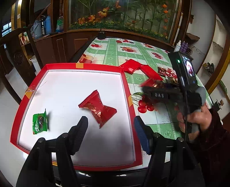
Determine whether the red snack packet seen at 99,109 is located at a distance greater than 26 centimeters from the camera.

nope

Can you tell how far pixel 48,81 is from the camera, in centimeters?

Close to 21.8 centimeters.

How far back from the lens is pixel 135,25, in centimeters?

102.7 centimeters, roughly.

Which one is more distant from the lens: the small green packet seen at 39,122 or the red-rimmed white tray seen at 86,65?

It's the red-rimmed white tray.

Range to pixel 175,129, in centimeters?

17.4 centimeters, roughly.

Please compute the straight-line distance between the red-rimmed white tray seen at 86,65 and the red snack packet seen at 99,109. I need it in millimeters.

It's about 160 millimeters.

